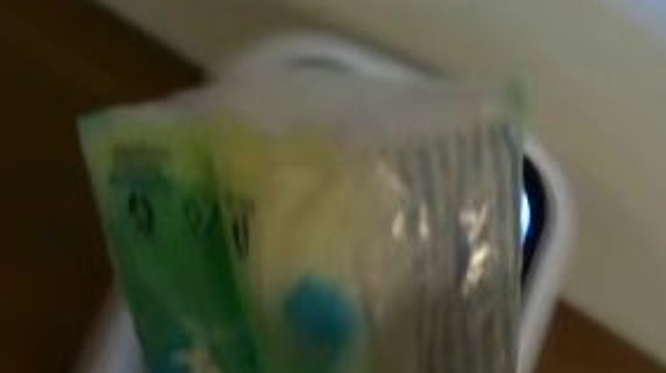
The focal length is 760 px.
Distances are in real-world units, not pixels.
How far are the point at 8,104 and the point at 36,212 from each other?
0.038 m

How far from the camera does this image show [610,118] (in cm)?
21.2

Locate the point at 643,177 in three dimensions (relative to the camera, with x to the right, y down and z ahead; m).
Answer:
(0.092, -0.003, 0.220)

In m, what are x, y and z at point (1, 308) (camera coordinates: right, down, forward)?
(-0.092, 0.034, 0.215)

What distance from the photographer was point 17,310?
0.216 m

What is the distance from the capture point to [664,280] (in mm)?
247

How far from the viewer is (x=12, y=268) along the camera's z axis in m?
0.221

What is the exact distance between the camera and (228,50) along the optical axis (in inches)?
10.42

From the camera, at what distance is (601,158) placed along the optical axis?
0.732ft

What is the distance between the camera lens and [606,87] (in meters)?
0.205

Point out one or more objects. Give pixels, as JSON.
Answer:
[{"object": "green packet", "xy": [310, 331]}]

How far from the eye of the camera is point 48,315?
8.58 inches

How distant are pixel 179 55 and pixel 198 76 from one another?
0.010 metres
